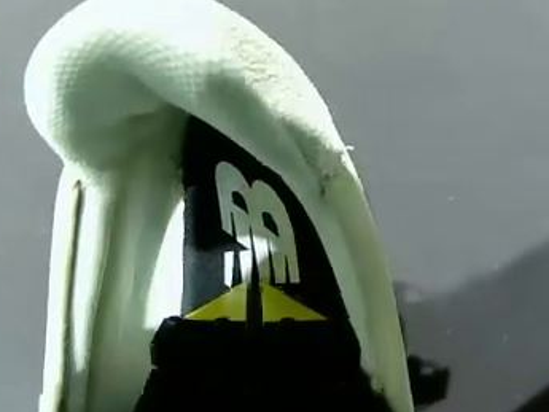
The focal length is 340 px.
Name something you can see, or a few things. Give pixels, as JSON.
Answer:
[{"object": "insole", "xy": [255, 221]}]

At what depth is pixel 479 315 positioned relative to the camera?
136 millimetres

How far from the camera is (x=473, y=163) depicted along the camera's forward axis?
5.85 inches

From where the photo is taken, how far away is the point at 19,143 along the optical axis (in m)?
0.169

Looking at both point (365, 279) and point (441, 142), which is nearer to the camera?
point (365, 279)

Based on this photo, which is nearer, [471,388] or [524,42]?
[471,388]

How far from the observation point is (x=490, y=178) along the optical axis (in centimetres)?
14.6

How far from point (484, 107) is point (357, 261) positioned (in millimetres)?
145

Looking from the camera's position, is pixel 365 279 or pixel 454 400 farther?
pixel 454 400

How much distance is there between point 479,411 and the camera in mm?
126

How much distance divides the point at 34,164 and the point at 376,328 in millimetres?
199

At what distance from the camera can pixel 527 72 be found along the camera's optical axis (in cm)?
15.4

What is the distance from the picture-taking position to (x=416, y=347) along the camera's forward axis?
0.136m

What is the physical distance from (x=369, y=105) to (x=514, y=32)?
130mm

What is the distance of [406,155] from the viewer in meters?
0.152

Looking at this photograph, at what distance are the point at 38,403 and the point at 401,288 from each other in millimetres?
216

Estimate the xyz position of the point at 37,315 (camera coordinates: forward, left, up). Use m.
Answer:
(0.150, 0.133, -0.067)

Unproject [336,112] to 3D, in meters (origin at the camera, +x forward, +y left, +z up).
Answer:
(0.158, -0.030, 0.045)
